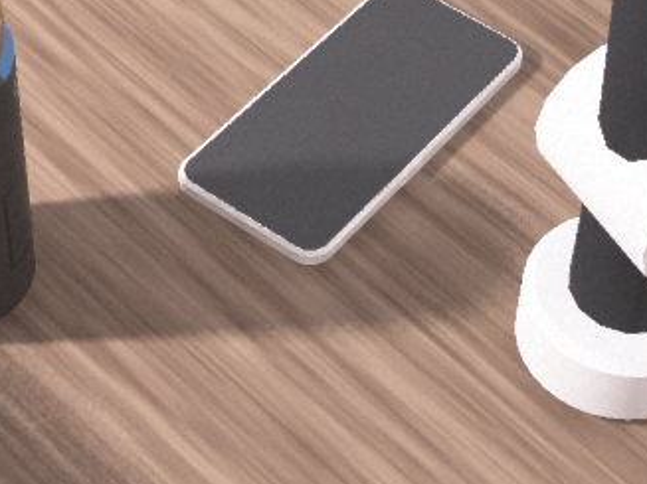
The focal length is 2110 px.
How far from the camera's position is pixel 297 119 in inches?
34.60

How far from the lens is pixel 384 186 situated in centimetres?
85.7

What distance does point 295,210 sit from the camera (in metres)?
0.847

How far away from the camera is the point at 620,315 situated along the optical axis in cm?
77.3

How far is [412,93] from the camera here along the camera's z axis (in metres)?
0.891

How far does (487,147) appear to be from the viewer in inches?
34.80

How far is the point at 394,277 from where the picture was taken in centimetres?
83.8
